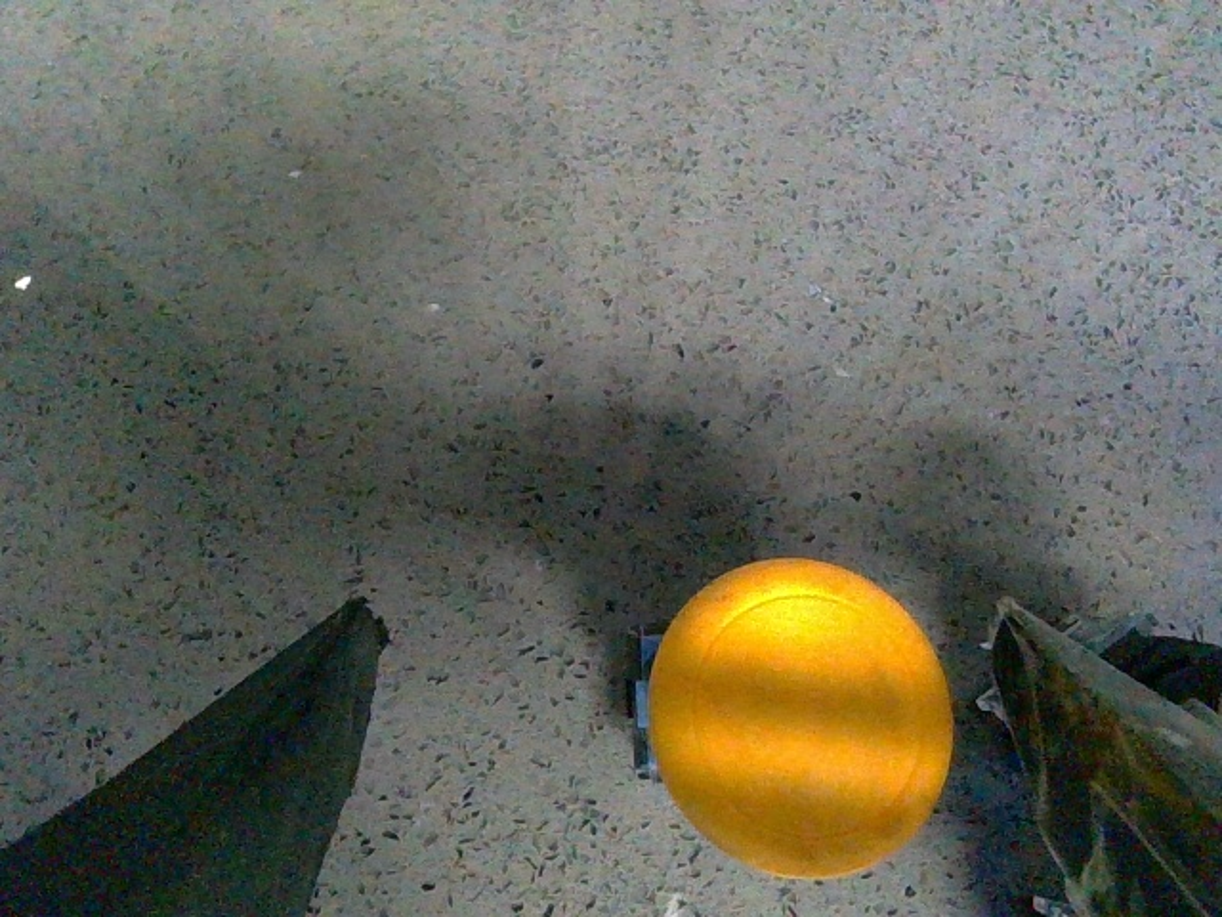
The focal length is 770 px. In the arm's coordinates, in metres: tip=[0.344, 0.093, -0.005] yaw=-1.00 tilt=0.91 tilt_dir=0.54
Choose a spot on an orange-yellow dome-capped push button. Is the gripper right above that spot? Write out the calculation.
Orange-yellow dome-capped push button: at (802, 717)
Where the gripper would land: (677, 630)
Offset right in the picture ≈ 0.012 m
Offset up in the picture ≈ -0.013 m
Picture right, in the arm's axes = (cos(yaw), sin(yaw)) = (cos(-1.00), sin(-1.00)) = (0.540, -0.841)
Picture up, in the arm's axes = (-sin(yaw), cos(yaw)) = (0.841, 0.540)
Move = offset right · picture right + offset up · picture up = 0.012 · (0.540, -0.841) + (-0.013) · (0.841, 0.540) = (-0.004, -0.017) m
Target = tip + move = (0.344, 0.093) + (-0.004, -0.017) = (0.340, 0.076) m
Distance to move = √((-0.004)² + (-0.017)²) = 0.017 m
Lined up (within 0.02 m)? 0.017 < 0.02, so yes
